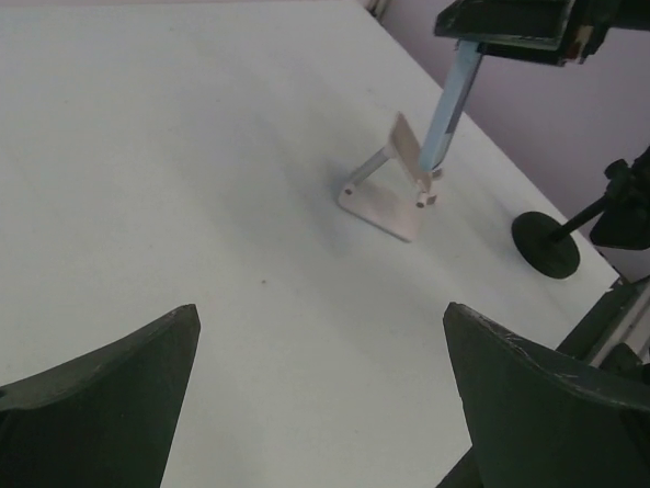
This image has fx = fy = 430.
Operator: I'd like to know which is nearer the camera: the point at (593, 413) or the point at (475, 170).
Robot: point at (593, 413)
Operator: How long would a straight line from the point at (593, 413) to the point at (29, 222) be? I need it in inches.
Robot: 17.2
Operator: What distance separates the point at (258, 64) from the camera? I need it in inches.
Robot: 24.6
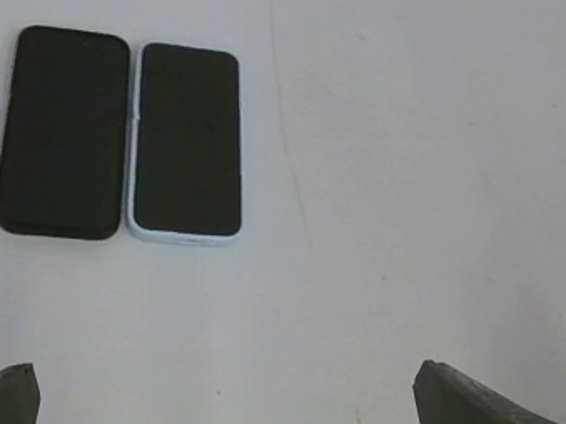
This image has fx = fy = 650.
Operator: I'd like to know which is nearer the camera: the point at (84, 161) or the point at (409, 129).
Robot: point at (84, 161)
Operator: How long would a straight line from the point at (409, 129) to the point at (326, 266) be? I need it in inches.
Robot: 5.6
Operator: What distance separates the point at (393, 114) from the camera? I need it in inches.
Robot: 20.3
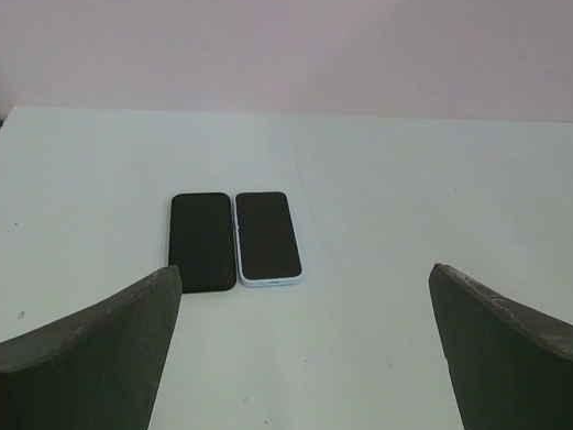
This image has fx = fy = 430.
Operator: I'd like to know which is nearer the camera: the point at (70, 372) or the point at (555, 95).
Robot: point at (70, 372)
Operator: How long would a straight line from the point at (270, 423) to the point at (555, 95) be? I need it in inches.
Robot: 31.4
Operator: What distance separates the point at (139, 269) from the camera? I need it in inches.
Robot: 19.5
